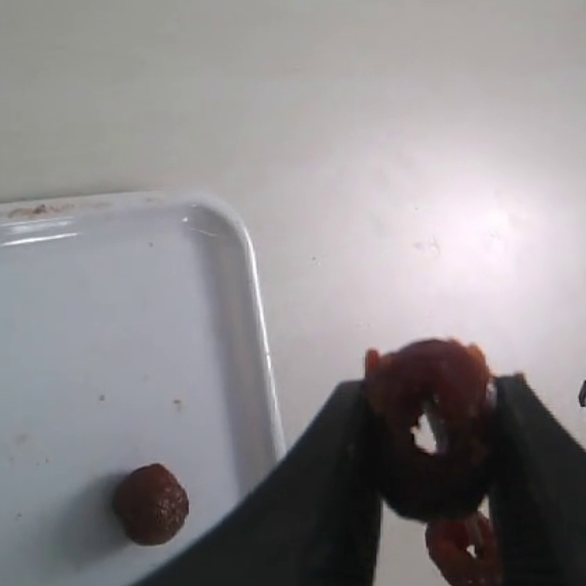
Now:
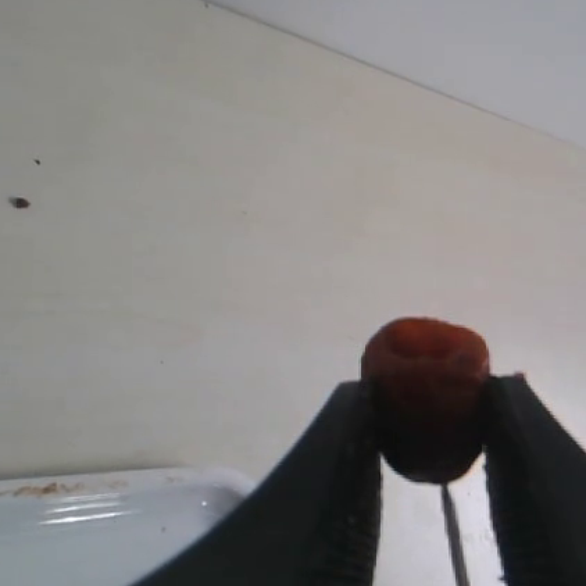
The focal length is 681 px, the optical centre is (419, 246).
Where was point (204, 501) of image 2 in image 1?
[185, 218]
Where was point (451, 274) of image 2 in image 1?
[387, 4]
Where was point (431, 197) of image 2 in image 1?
out of view
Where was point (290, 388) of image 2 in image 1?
[244, 119]
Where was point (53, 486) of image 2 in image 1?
[42, 208]
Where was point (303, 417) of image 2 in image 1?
[260, 146]
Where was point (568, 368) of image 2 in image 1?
[503, 96]
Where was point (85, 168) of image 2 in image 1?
out of view
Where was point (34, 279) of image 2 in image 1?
out of view
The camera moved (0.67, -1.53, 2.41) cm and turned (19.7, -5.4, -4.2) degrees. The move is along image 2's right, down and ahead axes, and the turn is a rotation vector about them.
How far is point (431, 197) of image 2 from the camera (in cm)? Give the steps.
Match in image 1: out of view, so can't triangulate
Depth by eye ≈ 42.7 cm
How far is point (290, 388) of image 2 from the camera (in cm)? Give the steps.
Match in image 1: (244, 119)
Lens distortion: small
With the camera's turn undone = (244, 119) rotated by (-19.7, 5.4, 4.2) degrees = (313, 346)
Disparity in y = 346 - 388 = -42 px
Pixels from centre = 346 - 246 = 100 px
Depth = (focal length · move down - pixels from centre · move ahead) / disparity = (681 · (-1.53) - 100 · 2.41) / (-42) = (-1041.93 - 241) / (-42) = -1282.93 / (-42) = 30.5 cm
